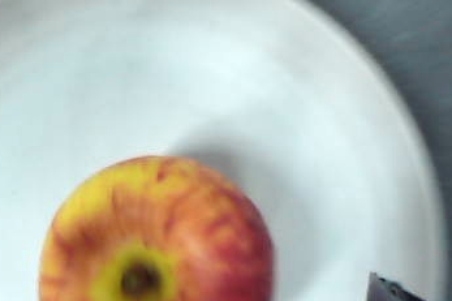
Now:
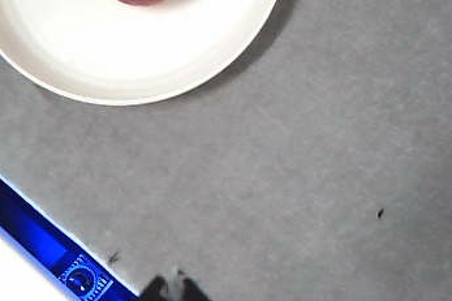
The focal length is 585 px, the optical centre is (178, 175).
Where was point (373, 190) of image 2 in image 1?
out of view
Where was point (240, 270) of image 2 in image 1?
out of view
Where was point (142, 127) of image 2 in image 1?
out of view
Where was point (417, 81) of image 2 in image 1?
out of view
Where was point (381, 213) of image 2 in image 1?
out of view
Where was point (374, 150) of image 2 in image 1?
out of view
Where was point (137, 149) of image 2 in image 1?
out of view
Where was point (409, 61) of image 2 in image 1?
out of view
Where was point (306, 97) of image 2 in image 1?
out of view
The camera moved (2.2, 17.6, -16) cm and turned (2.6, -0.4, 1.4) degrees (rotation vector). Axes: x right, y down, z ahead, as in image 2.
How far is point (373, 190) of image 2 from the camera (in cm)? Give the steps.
Same point in image 1: out of view, so can't triangulate
Estimated depth ≈ 35.2 cm
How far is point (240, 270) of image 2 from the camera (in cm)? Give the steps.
Same point in image 1: out of view, so can't triangulate
Estimated depth ≈ 35.3 cm
